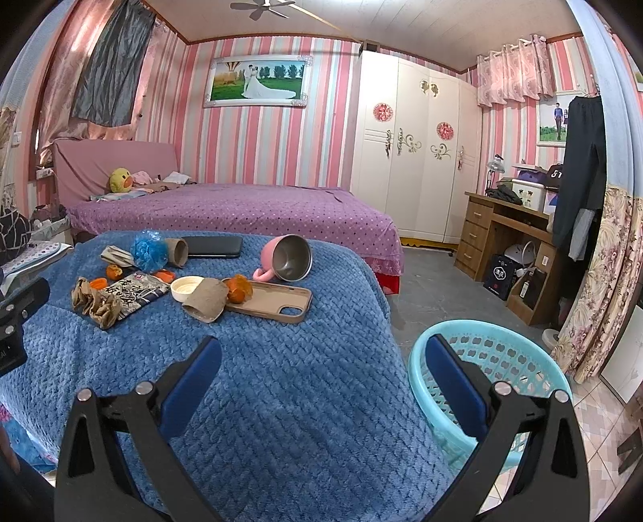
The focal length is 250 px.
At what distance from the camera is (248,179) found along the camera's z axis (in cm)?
286.2

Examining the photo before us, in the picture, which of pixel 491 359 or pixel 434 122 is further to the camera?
pixel 434 122

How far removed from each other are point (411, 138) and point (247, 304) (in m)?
2.575

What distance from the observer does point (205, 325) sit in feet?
0.899

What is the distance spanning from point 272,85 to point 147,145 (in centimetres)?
163.6

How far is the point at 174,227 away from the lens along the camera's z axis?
3.477 feet

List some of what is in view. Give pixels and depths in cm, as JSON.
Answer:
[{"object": "blanket", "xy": [281, 401], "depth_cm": 19.4}, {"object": "turquoise basket", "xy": [418, 373], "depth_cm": 22.8}]

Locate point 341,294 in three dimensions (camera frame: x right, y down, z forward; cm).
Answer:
(2.9, 4.7, 37.2)

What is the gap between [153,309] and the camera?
28.2cm

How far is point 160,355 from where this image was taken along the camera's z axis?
211 mm

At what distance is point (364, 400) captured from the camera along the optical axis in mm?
198

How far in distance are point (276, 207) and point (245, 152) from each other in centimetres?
205.6

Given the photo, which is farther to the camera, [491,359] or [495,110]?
[495,110]

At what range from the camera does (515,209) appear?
1489 millimetres

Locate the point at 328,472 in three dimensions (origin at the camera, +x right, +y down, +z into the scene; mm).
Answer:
(5, 152, 133)

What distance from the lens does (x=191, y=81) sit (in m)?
2.253

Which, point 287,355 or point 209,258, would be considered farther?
point 209,258

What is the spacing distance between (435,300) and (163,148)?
324.7 cm
